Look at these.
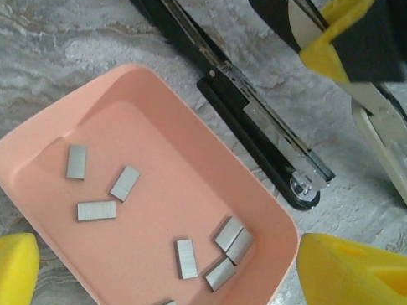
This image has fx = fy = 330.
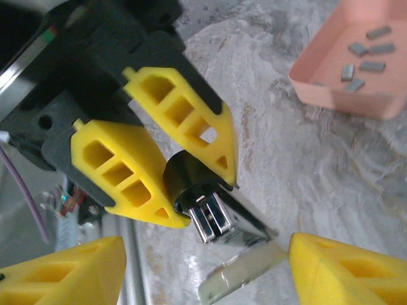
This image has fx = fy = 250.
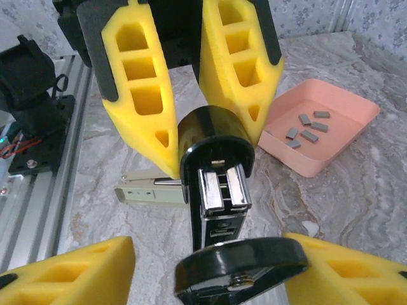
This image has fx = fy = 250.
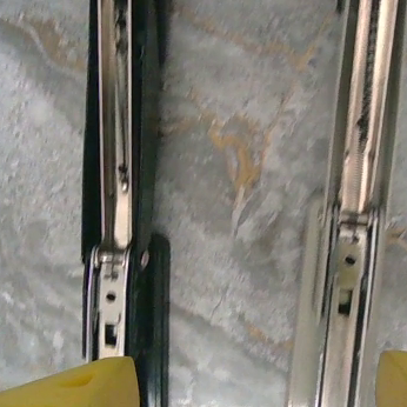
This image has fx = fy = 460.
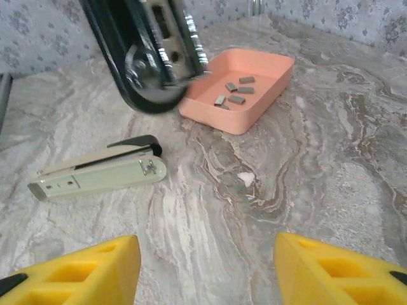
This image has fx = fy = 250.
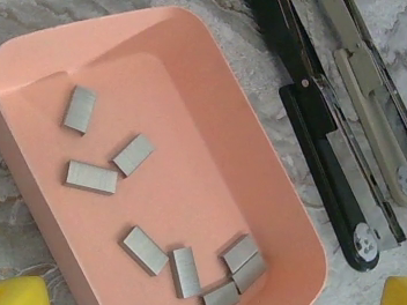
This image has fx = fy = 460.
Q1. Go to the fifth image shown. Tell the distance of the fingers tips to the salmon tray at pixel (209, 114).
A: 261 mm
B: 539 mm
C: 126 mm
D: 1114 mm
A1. A: 261 mm

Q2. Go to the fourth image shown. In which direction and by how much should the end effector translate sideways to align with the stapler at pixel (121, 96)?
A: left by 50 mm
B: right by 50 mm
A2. A: left by 50 mm

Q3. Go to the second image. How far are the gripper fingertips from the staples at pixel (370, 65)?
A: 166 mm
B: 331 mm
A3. B: 331 mm

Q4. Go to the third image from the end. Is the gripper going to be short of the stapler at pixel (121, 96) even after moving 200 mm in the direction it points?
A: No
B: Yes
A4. A: No

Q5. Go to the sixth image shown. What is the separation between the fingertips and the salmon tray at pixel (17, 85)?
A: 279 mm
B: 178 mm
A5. B: 178 mm

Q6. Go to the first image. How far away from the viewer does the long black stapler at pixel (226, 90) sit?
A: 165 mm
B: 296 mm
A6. B: 296 mm

